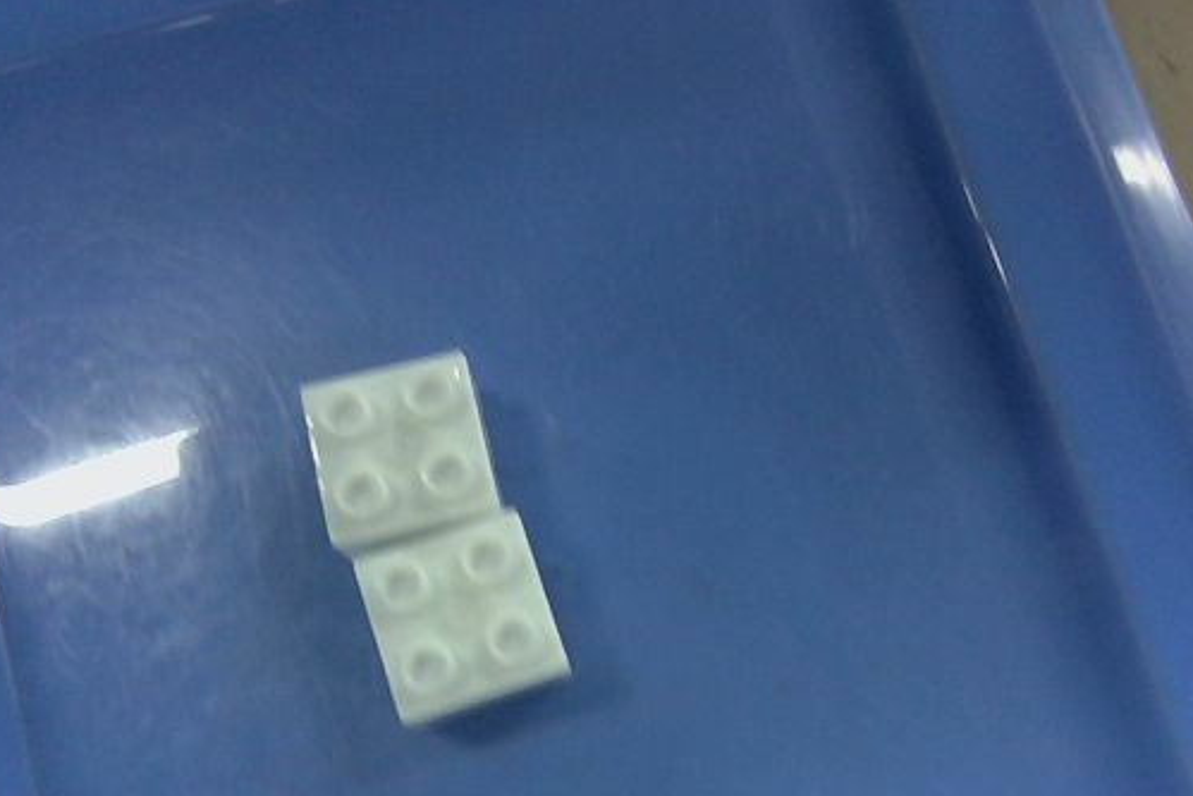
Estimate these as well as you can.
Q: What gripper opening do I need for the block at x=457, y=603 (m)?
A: 0.032
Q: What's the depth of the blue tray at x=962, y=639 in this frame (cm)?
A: 22.5
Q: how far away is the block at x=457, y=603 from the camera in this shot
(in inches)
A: 8.2
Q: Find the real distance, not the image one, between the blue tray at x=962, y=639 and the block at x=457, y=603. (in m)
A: 0.101
